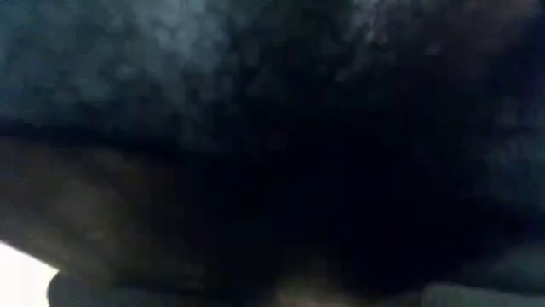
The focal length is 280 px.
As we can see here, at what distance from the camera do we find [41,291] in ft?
0.567
